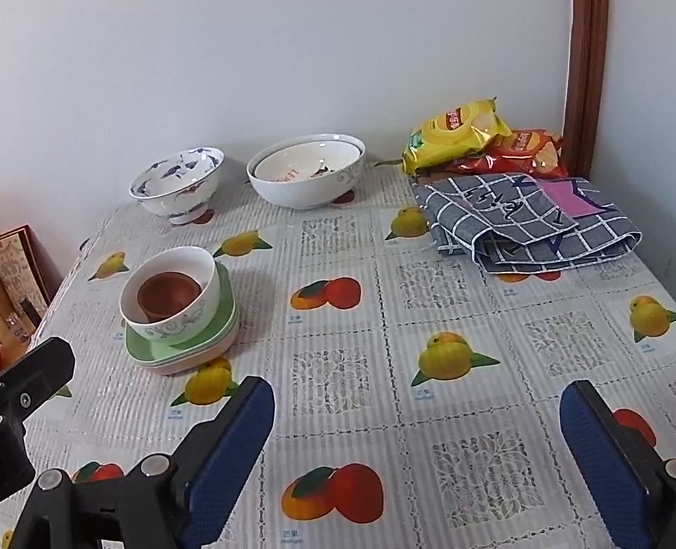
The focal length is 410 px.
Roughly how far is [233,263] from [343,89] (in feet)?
1.22

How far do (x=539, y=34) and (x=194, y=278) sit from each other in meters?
0.72

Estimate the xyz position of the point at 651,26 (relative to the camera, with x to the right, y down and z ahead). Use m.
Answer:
(0.473, -0.408, 0.415)

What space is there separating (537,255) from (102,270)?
65.9cm

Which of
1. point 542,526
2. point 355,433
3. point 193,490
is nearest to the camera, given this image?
point 193,490

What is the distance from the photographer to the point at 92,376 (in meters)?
0.43

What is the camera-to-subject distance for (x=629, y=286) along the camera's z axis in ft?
1.33

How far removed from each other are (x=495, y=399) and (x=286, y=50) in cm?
63.9

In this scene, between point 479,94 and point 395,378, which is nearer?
point 395,378

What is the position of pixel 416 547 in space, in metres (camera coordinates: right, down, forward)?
(0.049, 0.203, 0.251)

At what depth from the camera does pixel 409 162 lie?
0.65 meters

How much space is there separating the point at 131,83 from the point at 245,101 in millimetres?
240

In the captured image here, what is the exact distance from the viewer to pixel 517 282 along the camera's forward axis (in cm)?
44.8

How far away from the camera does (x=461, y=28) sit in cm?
61.4

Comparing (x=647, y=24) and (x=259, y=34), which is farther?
(x=259, y=34)

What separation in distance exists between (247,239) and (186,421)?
29.4cm

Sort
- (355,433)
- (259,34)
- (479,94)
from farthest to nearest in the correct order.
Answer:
1. (479,94)
2. (259,34)
3. (355,433)

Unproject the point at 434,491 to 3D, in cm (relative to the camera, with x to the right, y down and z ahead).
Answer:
(6.9, 17.2, 28.3)

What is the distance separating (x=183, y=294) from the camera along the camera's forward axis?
0.43 m

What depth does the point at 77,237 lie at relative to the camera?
0.84 meters

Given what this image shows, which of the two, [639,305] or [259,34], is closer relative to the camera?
[639,305]

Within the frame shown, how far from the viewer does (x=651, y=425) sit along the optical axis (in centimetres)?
27.0

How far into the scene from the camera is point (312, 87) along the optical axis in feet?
2.25
